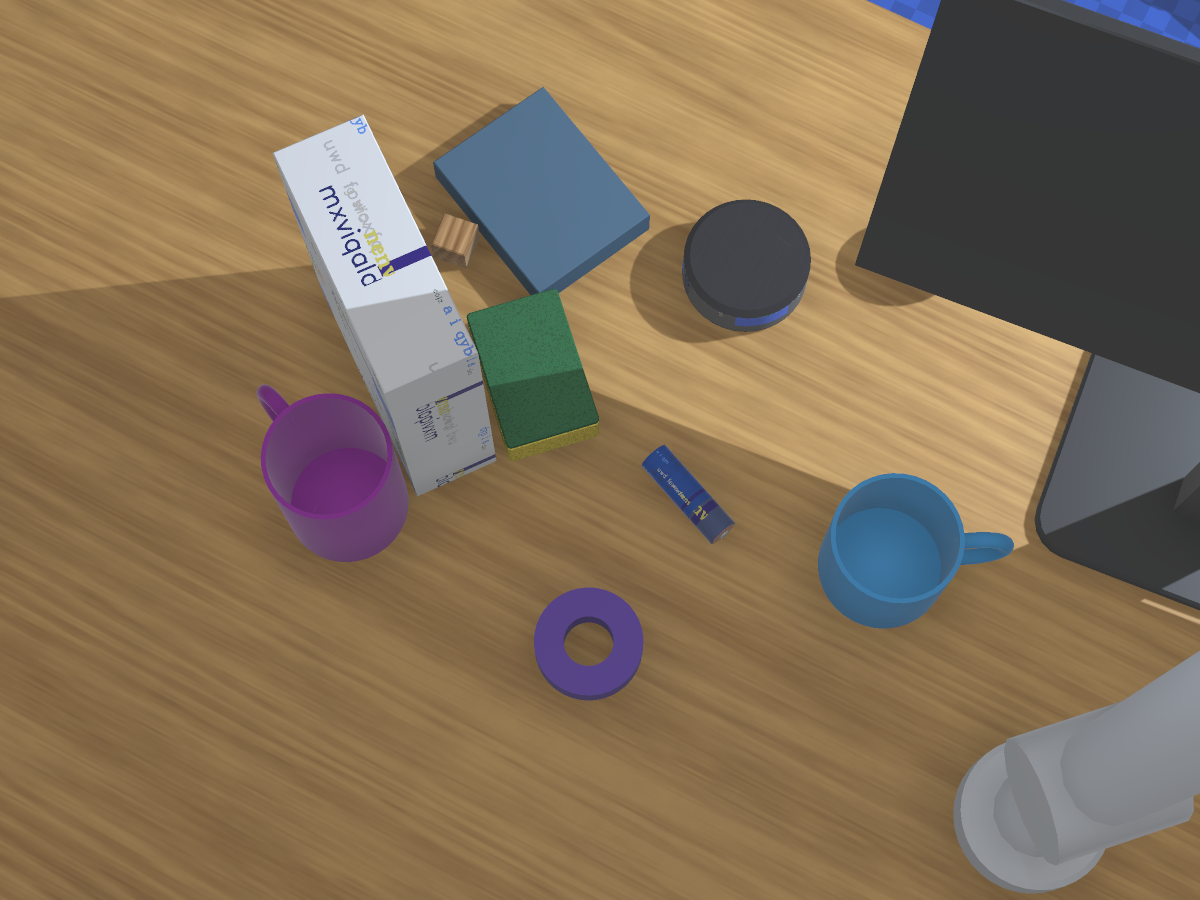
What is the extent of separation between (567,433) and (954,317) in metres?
0.278

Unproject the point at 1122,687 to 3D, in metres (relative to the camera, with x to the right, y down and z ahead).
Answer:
(0.335, 0.152, 1.290)

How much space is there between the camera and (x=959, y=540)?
1241 mm

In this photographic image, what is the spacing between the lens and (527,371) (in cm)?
131.4

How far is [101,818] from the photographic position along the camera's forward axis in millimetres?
1266

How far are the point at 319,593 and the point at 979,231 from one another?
0.488 metres

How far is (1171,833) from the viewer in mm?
1264

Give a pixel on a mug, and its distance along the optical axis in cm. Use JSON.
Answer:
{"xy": [897, 550], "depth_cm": 131.2}

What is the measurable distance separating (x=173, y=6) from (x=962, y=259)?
0.618 metres

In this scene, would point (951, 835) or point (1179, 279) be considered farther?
point (951, 835)

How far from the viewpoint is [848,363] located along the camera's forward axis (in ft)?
4.441

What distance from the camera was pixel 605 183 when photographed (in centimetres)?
136.3

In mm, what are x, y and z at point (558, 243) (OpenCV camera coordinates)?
(-28, -139, 1350)

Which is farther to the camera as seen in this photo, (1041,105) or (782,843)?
(782,843)

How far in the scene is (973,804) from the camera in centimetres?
123.4

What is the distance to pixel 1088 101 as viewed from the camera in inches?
37.08

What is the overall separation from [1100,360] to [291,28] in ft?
1.995

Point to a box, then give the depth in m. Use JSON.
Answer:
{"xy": [390, 303], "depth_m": 1.134}
